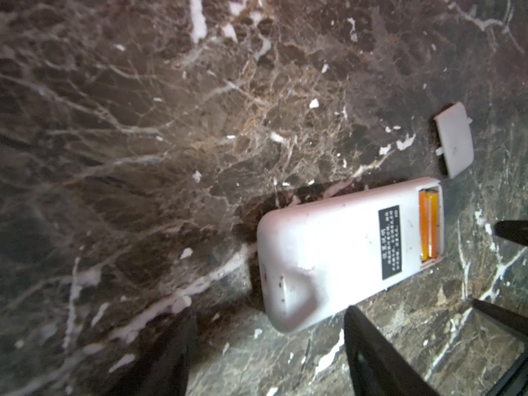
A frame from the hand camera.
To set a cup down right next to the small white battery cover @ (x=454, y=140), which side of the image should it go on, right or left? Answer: right
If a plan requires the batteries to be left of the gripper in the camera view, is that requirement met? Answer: no
